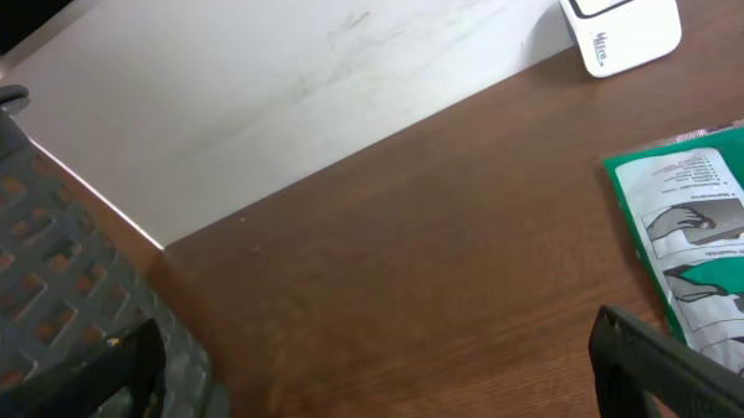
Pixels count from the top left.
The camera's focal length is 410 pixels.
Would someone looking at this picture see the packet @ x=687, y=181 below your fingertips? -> no
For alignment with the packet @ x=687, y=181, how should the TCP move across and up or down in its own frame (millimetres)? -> 212 to the right and 36 down
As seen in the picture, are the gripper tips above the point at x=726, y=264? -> no
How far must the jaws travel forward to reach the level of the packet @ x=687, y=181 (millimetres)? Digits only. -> 171
